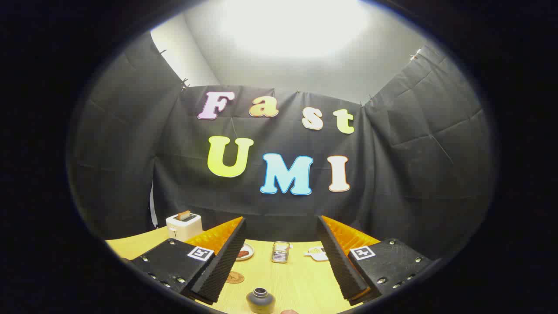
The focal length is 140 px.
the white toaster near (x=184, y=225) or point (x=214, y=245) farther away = white toaster near (x=184, y=225)
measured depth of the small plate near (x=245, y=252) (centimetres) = 53.0
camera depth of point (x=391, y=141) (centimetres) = 76.2
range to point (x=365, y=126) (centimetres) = 102.4
